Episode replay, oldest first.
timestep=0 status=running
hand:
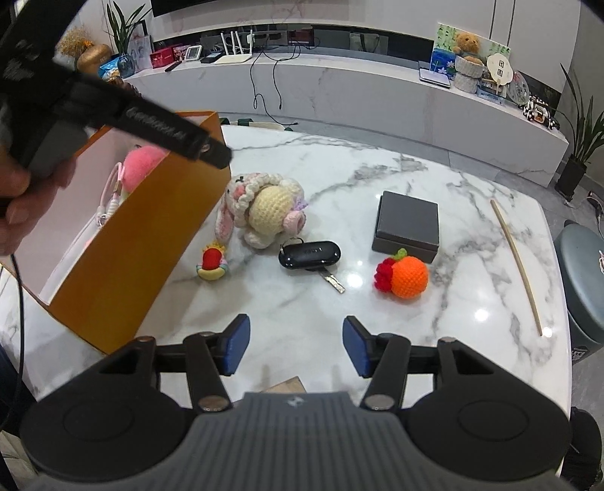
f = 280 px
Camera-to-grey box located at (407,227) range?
29.7 centimeters
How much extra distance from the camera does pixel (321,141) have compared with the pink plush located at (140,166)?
11.1 centimeters
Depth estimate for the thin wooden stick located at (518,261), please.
29.8 centimeters
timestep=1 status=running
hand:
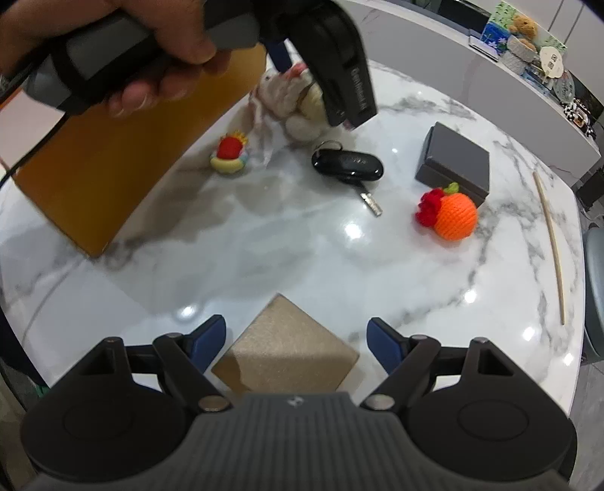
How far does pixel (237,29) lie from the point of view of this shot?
10.1 centimeters
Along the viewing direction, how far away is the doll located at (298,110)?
22.5 centimeters
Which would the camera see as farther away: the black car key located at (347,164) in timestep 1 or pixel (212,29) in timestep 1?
the black car key located at (347,164) in timestep 1
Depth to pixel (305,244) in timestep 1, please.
22.3 centimeters
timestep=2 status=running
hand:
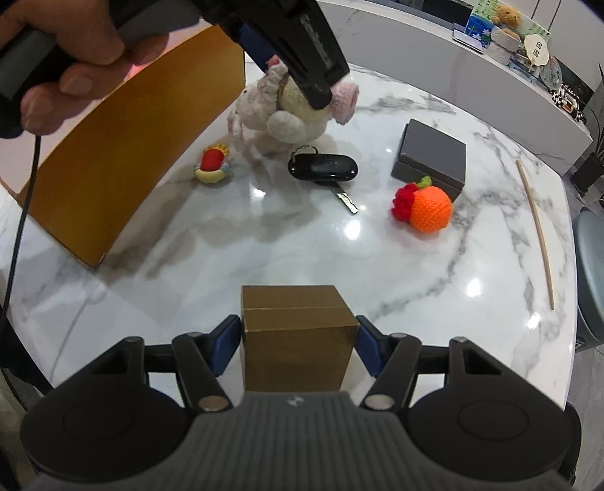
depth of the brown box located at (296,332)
11.5 centimeters
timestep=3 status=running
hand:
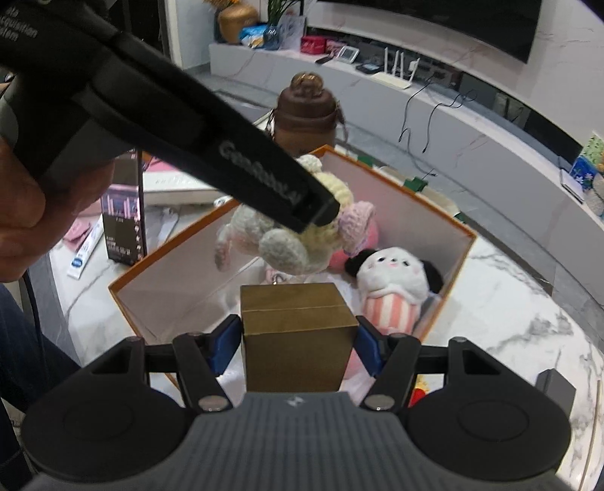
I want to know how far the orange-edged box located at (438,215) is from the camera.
28.4 centimeters
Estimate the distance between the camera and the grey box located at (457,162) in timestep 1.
23.4 centimeters
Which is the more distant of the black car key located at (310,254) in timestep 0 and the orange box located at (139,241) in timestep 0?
the black car key
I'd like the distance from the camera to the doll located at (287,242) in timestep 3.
16.7 centimeters
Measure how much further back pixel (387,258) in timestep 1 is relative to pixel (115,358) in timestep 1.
15.5 centimeters
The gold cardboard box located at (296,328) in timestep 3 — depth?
11.4 centimeters
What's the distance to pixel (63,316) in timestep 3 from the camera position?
30.1 centimeters
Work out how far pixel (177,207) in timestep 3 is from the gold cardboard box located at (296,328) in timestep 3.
36.5 centimeters
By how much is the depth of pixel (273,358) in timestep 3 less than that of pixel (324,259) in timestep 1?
10.2 centimeters
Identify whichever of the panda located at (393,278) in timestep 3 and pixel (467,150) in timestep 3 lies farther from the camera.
pixel (467,150) in timestep 3
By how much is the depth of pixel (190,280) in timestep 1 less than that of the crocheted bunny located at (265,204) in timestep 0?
7.0 centimeters
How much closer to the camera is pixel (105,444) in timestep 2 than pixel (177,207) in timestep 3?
37.4 centimeters
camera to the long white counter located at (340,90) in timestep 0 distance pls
116.6 centimeters
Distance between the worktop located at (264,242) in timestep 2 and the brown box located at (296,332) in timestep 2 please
13.4 centimeters
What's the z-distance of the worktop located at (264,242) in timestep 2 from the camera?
23.9 centimeters
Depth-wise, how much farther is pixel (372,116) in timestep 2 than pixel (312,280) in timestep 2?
9.7 centimeters
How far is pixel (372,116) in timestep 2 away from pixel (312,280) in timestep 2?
23.5 centimeters
